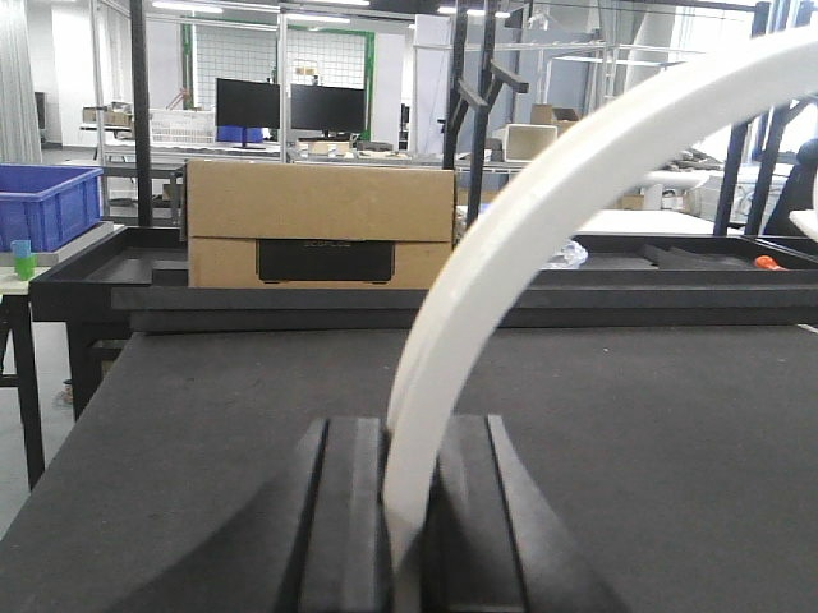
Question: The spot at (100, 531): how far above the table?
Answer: Roughly 0.0 centimeters.

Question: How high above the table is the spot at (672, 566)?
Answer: Roughly 0.0 centimeters.

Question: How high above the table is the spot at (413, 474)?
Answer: Roughly 35.9 centimeters.

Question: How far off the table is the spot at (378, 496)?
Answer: Roughly 35.7 centimeters.

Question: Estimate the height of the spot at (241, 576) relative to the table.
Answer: Roughly 35.7 centimeters.

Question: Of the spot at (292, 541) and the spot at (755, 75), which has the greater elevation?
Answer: The spot at (755, 75).

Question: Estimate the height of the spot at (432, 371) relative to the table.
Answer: Roughly 37.3 centimeters.

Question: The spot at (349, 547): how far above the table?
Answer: Roughly 35.6 centimeters.

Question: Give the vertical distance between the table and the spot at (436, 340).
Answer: Roughly 37.7 centimeters.

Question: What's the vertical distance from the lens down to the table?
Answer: Roughly 40.8 centimeters.

